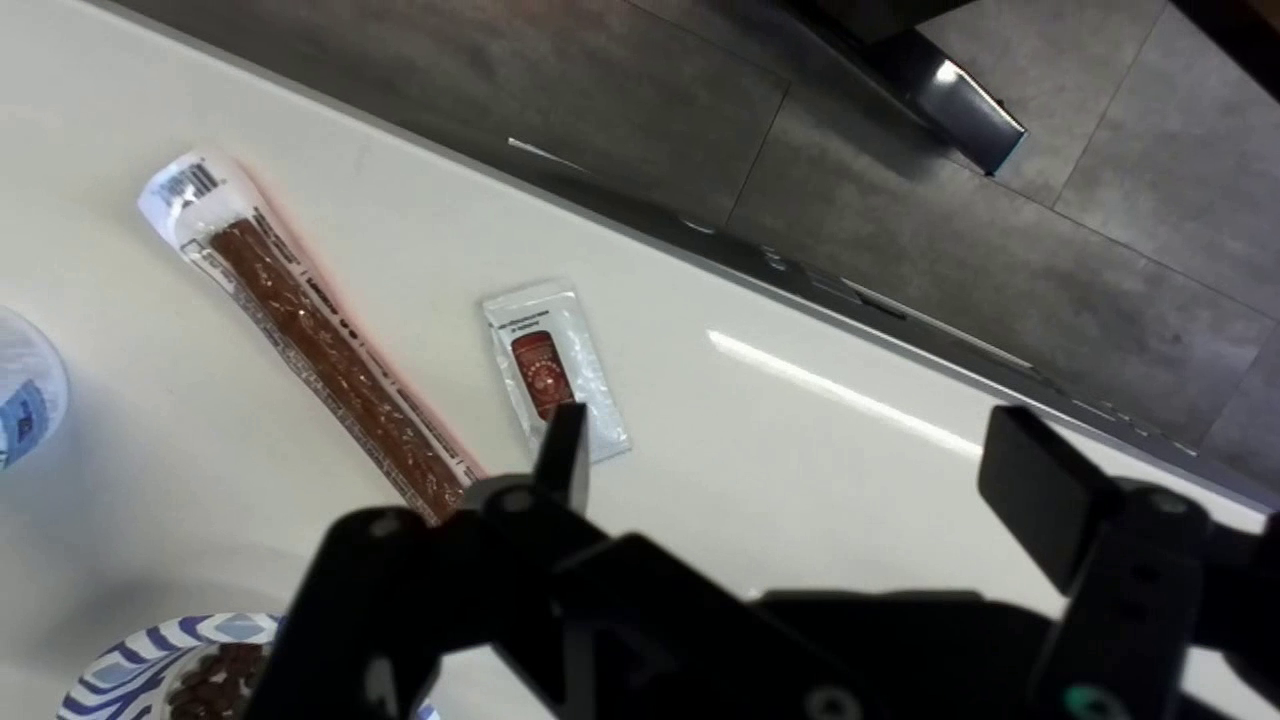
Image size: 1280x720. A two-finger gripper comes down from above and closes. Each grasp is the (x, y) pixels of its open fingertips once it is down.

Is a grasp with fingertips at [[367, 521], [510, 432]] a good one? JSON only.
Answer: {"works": false, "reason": "off_balance"}

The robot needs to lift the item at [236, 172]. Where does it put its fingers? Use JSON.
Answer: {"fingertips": [[269, 372], [377, 309]]}

